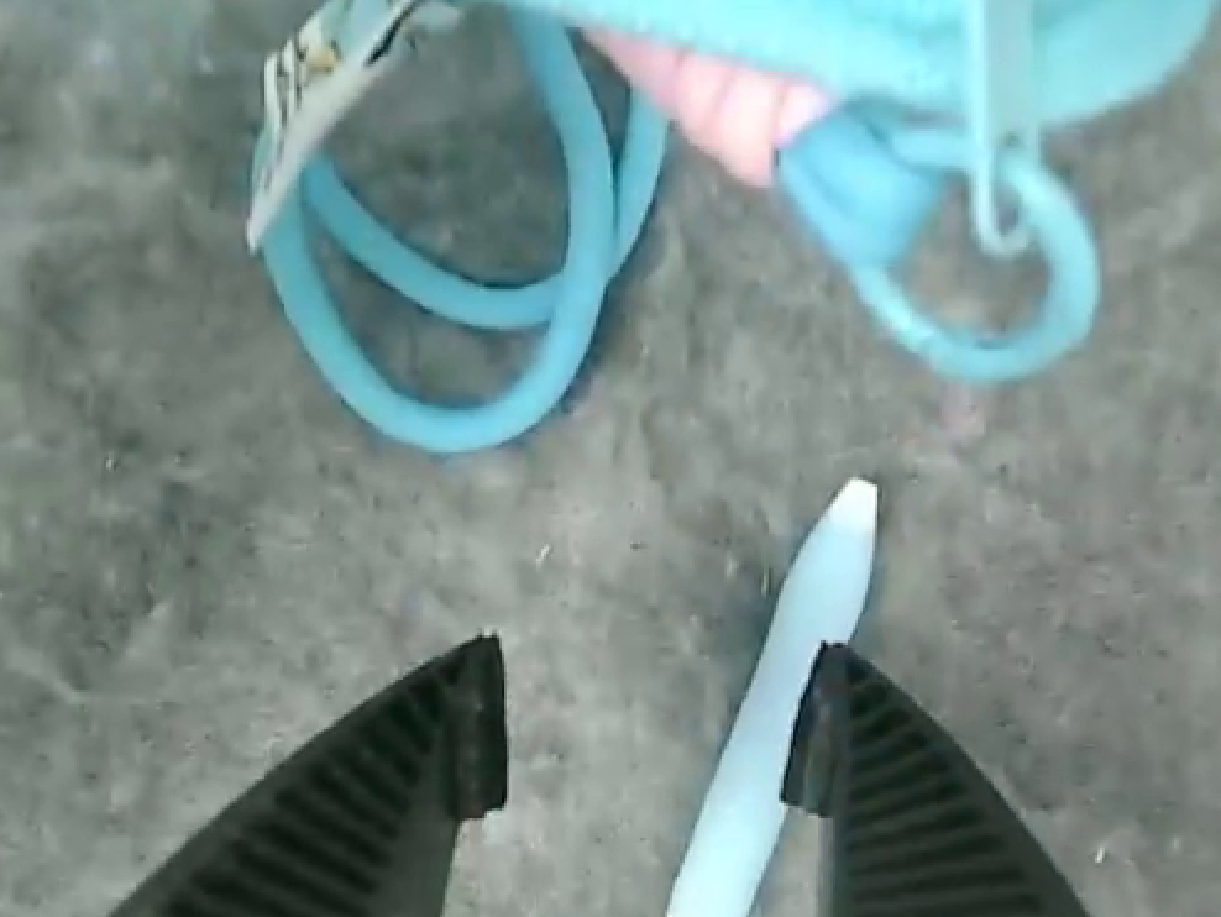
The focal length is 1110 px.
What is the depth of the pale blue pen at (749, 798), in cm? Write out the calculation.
Real size ≈ 1.1 cm
Edges: (713, 784), (784, 812)
Size in pixels = √((784 - 713)² + (812 - 784)²) = 76 px
Distance from the camera = focal length × real size / size in pixels = 1110 × 1.1 / 76 = 16.1 cm
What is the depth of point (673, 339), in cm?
15.4
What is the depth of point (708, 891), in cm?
15.8
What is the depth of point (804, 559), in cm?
15.4
